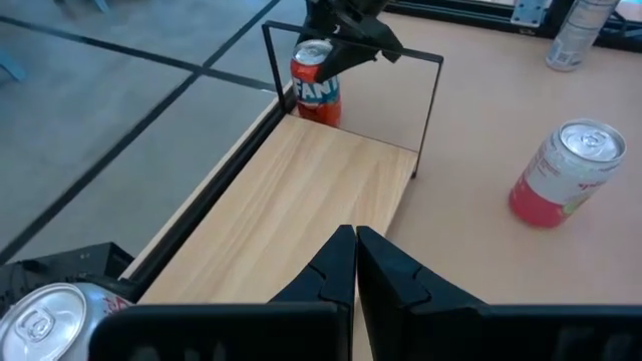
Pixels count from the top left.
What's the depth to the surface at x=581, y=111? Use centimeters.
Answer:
49.0 centimeters.
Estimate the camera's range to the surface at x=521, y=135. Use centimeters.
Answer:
47.2 centimeters.
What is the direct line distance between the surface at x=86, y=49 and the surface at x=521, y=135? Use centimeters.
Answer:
304.5 centimeters.
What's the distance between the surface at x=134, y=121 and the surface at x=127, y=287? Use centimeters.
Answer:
184.4 centimeters.
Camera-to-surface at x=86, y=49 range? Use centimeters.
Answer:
245.3 centimeters.
